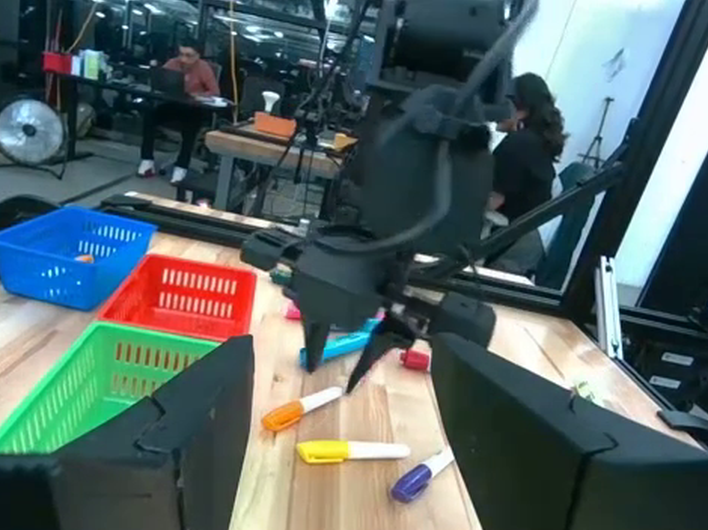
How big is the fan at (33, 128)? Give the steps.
True span ≈ 48.8 cm
Edges: (6, 156), (52, 110)
Apparent span = √((52 - 6)² + (156 - 110)²) = 65 px
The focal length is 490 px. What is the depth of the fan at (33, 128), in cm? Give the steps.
Depth = focal length · true span / apparent span = 490 · 48.8 / 65 = 367.9 cm
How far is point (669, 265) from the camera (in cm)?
266.3
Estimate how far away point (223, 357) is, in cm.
9.1
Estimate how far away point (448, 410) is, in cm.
9.7
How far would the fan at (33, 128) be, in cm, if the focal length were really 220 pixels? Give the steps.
Depth = focal length · true span / apparent span = 220 · 48.8 / 65 = 165.2 cm
